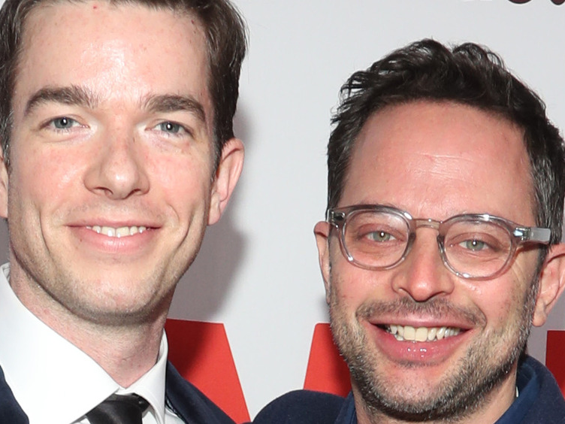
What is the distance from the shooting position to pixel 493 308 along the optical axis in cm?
241

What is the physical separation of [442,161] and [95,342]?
0.95 metres

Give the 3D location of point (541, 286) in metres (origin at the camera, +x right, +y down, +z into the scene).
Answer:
(0.67, 0.19, 2.61)

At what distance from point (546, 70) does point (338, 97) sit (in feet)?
2.65

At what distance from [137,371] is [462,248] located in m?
0.87

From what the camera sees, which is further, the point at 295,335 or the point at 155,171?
the point at 295,335

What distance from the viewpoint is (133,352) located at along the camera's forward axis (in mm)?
2477

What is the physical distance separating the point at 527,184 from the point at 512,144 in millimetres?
106

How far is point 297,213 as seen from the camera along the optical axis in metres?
3.48

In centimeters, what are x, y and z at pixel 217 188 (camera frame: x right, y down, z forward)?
(-17, -6, 265)

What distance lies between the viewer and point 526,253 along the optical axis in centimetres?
248

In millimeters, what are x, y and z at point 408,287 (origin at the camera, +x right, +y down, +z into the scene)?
(296, 178, 2353)

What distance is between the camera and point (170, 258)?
240 centimetres

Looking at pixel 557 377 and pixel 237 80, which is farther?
pixel 557 377

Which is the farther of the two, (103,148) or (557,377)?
(557,377)

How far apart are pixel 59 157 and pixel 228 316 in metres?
1.32

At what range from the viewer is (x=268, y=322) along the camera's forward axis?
138 inches

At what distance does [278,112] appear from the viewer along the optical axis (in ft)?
11.4

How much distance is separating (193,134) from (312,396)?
0.92m

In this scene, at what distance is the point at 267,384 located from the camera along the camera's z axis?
350cm

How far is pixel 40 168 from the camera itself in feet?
7.59

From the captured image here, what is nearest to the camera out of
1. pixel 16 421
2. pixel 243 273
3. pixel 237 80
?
pixel 16 421

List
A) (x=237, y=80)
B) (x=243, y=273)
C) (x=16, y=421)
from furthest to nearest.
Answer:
1. (x=243, y=273)
2. (x=237, y=80)
3. (x=16, y=421)
